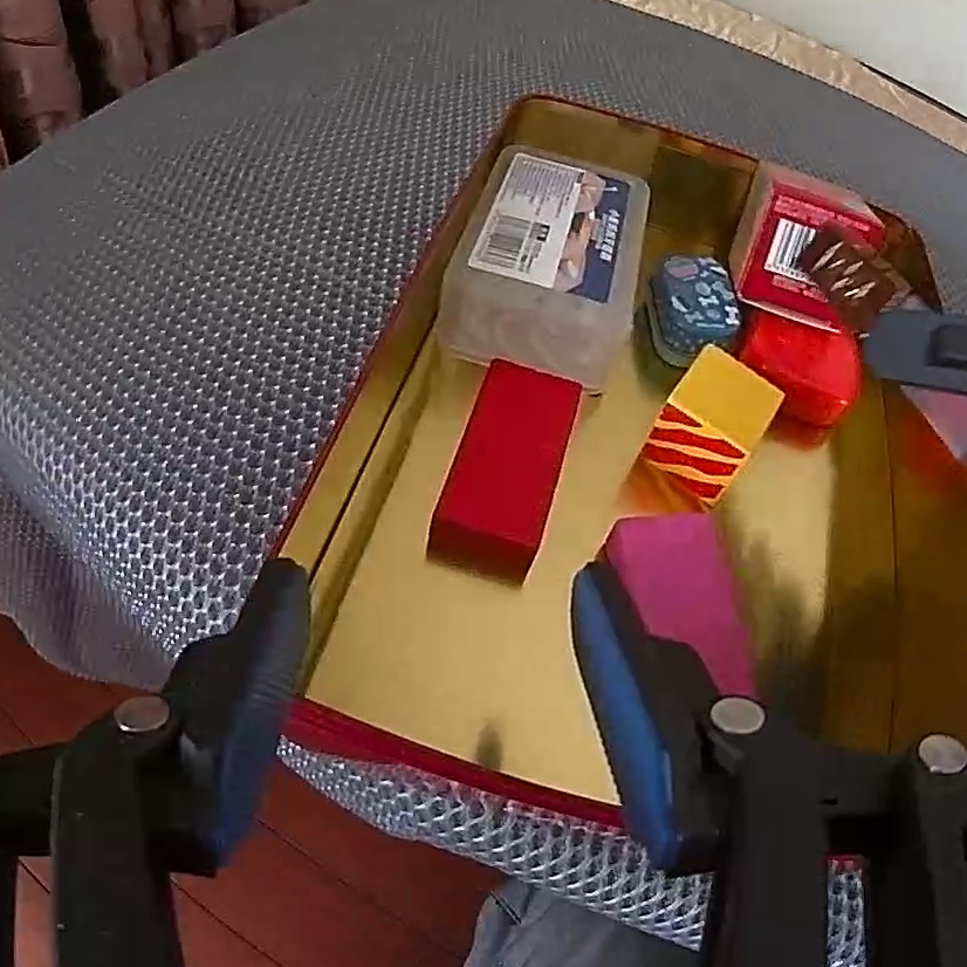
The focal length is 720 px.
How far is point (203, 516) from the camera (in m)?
0.207
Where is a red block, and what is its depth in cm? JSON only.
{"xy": [499, 486], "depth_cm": 19.9}
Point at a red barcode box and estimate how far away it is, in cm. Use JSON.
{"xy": [791, 206], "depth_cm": 21.9}
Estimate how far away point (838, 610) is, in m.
0.194
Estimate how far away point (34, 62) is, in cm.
55.2
